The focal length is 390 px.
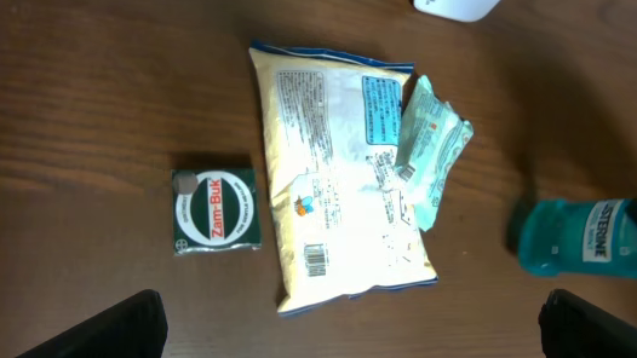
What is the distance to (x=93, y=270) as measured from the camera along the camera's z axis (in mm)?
295

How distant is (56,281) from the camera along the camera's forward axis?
0.946ft

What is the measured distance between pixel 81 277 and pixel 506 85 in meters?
0.442

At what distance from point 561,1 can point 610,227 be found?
33.4 centimetres

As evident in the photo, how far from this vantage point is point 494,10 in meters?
0.441

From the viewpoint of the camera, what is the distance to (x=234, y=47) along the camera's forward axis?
349mm

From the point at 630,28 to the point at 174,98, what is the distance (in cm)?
59.6

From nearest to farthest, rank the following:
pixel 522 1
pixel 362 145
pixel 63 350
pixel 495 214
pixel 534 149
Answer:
pixel 63 350
pixel 362 145
pixel 495 214
pixel 534 149
pixel 522 1

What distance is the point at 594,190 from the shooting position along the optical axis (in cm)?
44.1

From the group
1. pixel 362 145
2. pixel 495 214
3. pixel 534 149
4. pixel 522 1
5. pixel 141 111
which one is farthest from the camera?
pixel 522 1

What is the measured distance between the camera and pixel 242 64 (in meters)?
0.349

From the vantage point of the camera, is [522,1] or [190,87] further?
[522,1]

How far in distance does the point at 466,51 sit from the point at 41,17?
0.389 m

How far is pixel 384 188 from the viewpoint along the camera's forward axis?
301 millimetres

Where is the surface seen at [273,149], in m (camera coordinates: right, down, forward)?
(-0.035, -0.023, 0.313)

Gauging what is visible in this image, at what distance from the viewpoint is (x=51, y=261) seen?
0.289 m

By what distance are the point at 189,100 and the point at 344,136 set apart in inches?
5.31

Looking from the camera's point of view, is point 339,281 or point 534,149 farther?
point 534,149

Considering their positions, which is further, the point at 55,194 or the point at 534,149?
the point at 534,149

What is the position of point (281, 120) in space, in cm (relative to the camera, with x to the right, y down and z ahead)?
(-2.8, -4.5, 30.4)

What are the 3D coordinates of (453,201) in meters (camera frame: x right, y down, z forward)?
(0.136, 0.022, 0.386)

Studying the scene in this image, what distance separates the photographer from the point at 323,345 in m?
0.330

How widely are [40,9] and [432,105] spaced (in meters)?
0.327
